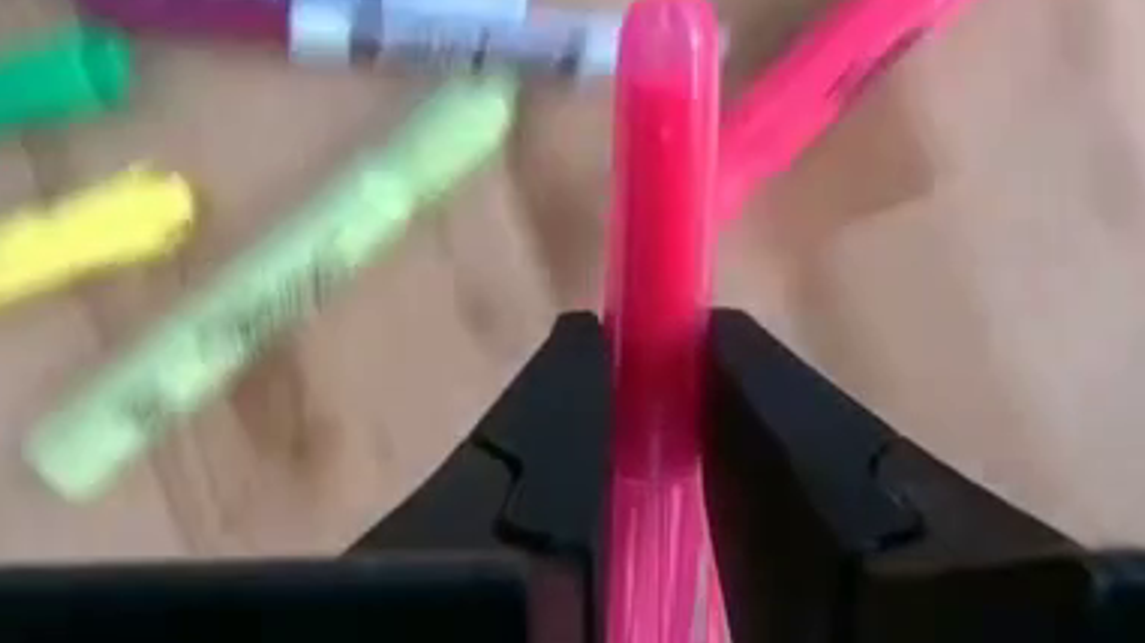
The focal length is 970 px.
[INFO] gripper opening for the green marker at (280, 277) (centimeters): 1.8
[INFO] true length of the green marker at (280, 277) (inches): 5.1
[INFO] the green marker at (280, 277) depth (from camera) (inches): 8.0
